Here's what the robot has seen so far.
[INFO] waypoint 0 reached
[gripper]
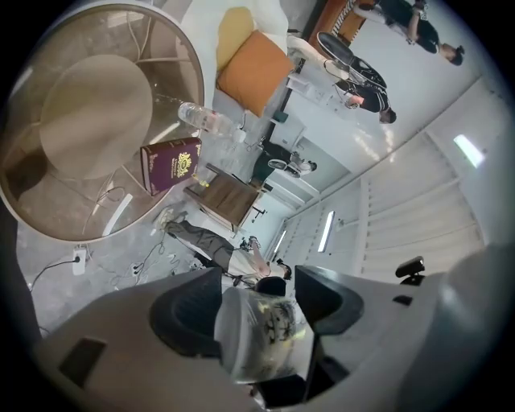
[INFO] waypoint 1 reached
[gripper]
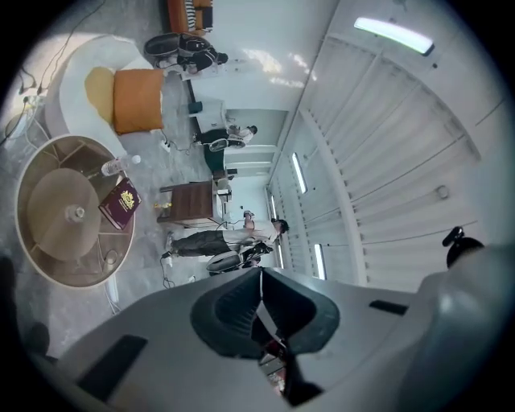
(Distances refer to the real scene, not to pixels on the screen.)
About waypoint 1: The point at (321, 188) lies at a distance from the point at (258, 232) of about 2.0 m.
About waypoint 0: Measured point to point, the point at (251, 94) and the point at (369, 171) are 3.4 m apart.
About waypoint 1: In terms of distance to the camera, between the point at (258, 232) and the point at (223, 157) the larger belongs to the point at (223, 157).
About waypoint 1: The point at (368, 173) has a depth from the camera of 1.4 m.
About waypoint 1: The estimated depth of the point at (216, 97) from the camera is 2.2 m.
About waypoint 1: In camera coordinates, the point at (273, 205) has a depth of 4.9 m.
